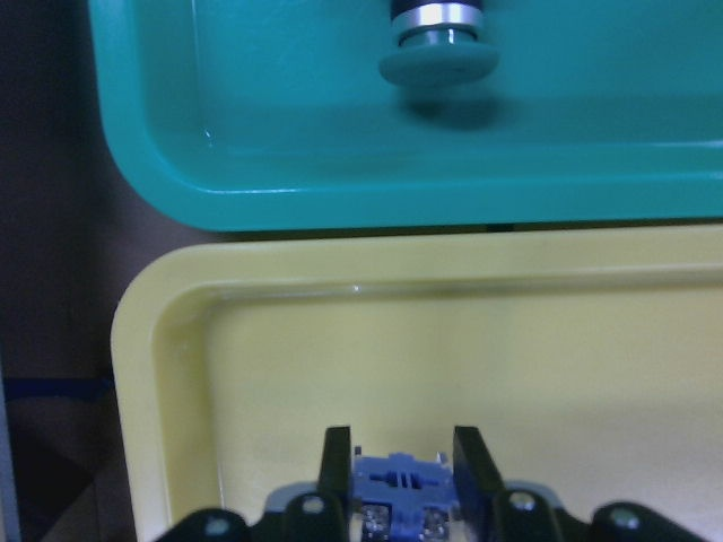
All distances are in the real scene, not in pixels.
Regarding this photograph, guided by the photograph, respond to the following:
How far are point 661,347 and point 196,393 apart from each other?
18.3 centimetres

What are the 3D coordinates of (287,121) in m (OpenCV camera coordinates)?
(-0.029, -0.053, 0.191)

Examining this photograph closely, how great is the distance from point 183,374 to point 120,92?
0.326 feet

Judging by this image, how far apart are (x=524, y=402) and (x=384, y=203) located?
103 mm

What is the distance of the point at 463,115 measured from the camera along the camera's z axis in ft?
0.625

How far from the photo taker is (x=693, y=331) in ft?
0.673

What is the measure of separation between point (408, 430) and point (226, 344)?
0.080m

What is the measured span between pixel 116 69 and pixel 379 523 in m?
0.153

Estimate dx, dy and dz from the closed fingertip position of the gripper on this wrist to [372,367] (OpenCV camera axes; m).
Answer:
(-0.009, -0.020, 0.047)

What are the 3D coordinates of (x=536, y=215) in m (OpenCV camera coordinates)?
(0.054, -0.017, 0.170)

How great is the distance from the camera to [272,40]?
0.610 feet

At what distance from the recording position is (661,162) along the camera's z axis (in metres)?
0.178

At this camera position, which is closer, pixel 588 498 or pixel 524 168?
pixel 524 168

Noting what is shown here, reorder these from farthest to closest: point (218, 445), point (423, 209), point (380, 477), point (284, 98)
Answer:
point (218, 445) → point (284, 98) → point (423, 209) → point (380, 477)

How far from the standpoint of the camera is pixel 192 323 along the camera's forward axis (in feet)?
0.636

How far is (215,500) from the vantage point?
214 mm

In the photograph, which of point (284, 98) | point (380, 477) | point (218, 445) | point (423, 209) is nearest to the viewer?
point (380, 477)

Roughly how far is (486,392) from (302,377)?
2.90 inches

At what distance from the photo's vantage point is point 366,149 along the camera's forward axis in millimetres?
192

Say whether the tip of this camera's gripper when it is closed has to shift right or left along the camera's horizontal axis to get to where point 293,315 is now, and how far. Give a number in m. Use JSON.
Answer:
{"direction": "left", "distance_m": 0.040}

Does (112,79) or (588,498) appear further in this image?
(588,498)

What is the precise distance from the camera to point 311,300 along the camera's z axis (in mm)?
202

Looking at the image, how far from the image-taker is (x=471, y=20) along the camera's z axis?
15.8cm

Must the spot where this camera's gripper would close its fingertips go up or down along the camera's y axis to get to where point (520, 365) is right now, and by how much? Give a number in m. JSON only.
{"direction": "up", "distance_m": 0.021}

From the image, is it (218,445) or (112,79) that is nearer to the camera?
(112,79)

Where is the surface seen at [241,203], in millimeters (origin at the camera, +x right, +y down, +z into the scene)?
(-41, -20, 168)

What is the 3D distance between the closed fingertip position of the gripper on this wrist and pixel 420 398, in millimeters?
51
